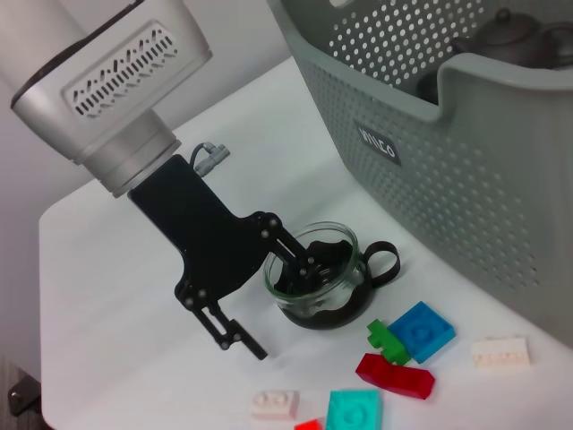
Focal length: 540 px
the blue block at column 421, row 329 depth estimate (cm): 35.3
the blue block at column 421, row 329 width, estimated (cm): 3.0
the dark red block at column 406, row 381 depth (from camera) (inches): 13.0
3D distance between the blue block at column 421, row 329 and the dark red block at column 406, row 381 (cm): 3.7
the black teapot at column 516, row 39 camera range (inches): 18.7
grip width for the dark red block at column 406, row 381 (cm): 1.6
